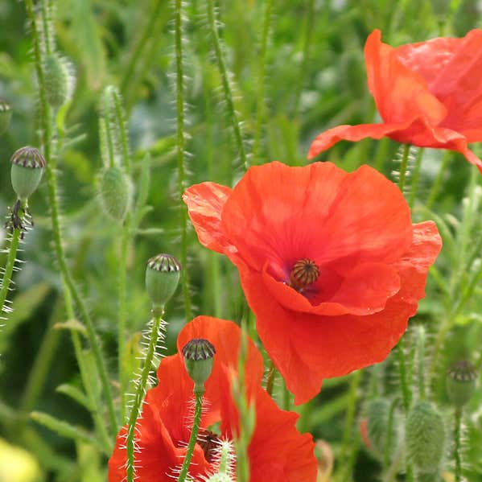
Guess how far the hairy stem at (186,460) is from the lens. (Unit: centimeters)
41.0 centimeters

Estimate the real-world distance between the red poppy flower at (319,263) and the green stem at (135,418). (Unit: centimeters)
8.4 centimeters

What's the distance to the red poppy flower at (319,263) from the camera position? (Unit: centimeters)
47.5 centimeters

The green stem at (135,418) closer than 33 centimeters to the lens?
nope

